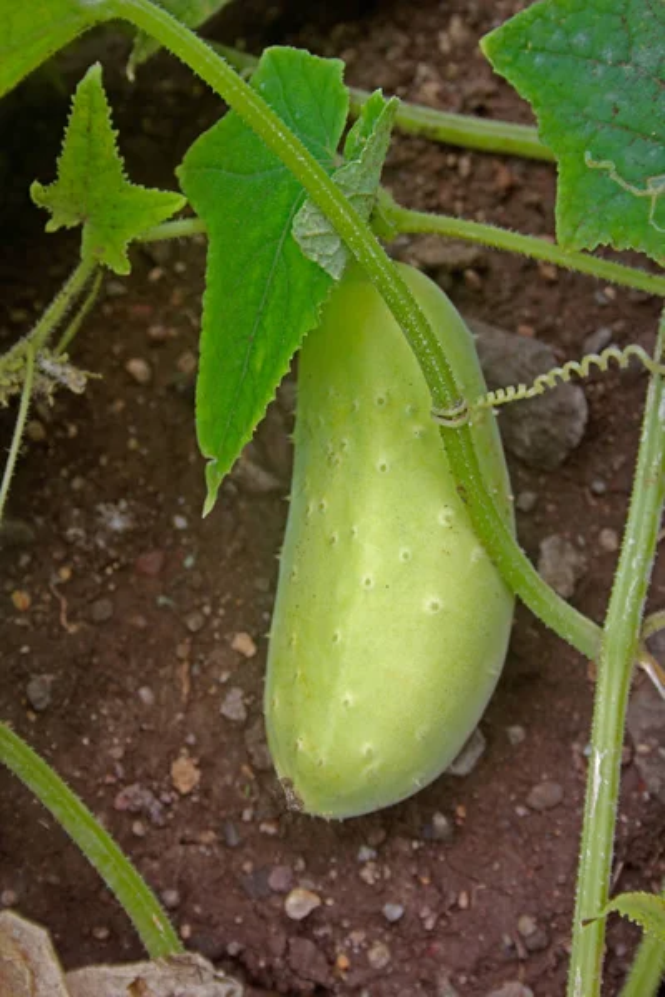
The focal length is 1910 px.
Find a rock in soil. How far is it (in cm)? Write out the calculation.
Location: (539, 414)
Edge pixels: (486, 323), (564, 459)
Span in the image = √((564 - 486)² + (459 - 323)²) = 157 px
Real span ≈ 4.1 cm
Depth = focal length · real span / span in the image = 1910 · 4.1 / 157 = 49.9 cm
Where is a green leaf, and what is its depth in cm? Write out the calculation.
Location: (258, 251)
Edge pixels: (208, 510), (288, 49)
Span in the image = √((288 - 208)² + (510 - 49)²) = 468 px
Real span ≈ 10.4 cm
Depth = focal length · real span / span in the image = 1910 · 10.4 / 468 = 42.4 cm
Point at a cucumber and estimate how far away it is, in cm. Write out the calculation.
Location: (379, 565)
Edge pixels: (369, 810), (404, 266)
Span in the image = √((404 - 369)² + (810 - 266)²) = 545 px
Real span ≈ 12.6 cm
Depth = focal length · real span / span in the image = 1910 · 12.6 / 545 = 44.2 cm
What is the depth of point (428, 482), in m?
0.440
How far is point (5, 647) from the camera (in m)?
0.482
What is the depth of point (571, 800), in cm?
47.5
